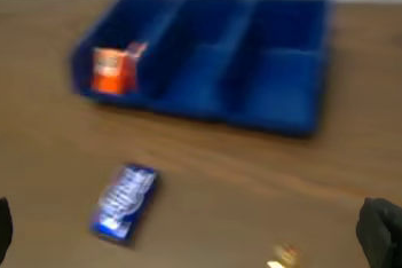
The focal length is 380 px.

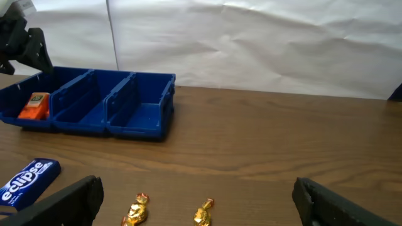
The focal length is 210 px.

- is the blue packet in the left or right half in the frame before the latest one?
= left
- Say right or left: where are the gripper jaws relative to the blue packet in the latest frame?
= right
